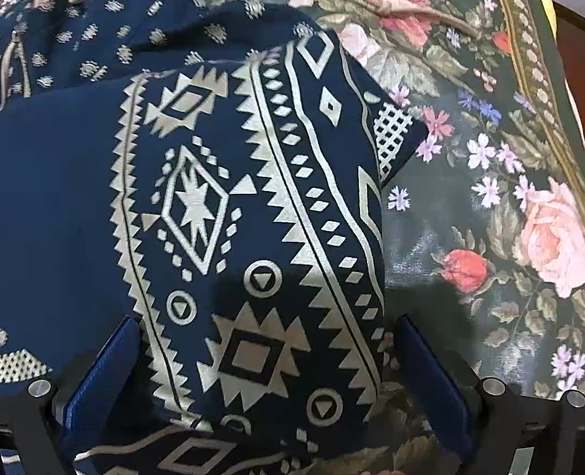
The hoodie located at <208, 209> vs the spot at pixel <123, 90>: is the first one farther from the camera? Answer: nope
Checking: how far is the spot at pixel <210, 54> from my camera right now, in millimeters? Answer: 147 millimeters
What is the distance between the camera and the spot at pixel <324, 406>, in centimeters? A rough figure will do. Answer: 9 centimeters
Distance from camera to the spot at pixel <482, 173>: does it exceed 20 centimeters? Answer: nope
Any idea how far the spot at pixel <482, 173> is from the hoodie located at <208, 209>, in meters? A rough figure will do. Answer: 0.11 meters
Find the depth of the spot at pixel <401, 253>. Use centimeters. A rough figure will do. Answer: 13 centimeters
